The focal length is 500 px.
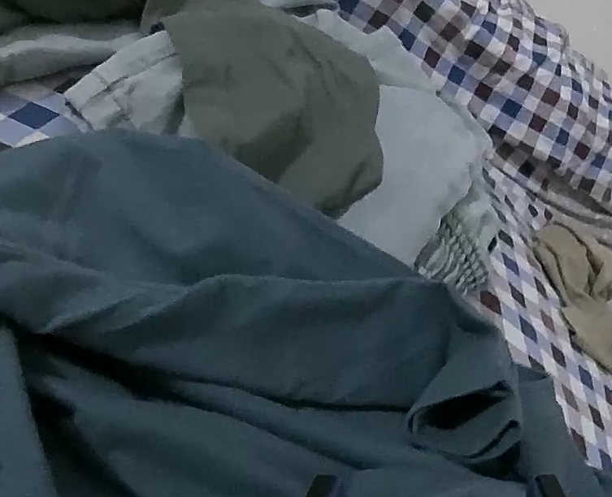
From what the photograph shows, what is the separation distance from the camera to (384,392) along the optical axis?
0.20 m

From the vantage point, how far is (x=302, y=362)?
0.18 m

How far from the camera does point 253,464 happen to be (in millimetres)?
151

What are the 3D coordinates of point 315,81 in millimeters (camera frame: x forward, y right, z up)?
(284, 1, 98)

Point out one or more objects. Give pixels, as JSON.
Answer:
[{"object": "checked bedspread", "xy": [540, 317]}]

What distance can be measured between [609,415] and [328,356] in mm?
380

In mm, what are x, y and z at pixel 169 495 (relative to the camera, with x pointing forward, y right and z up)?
(132, -44, -69)

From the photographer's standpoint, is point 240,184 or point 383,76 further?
point 383,76

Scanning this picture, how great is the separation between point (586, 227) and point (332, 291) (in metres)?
0.74

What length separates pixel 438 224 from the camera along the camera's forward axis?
0.25m

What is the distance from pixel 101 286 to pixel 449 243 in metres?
0.19

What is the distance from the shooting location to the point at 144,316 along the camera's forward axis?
0.16m

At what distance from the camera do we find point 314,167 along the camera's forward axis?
262 millimetres

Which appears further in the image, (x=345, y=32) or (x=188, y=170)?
(x=345, y=32)

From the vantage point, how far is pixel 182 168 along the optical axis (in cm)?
19.5

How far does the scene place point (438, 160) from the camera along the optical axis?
0.27 metres

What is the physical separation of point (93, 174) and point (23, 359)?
0.07 meters

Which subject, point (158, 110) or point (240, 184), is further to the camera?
point (158, 110)
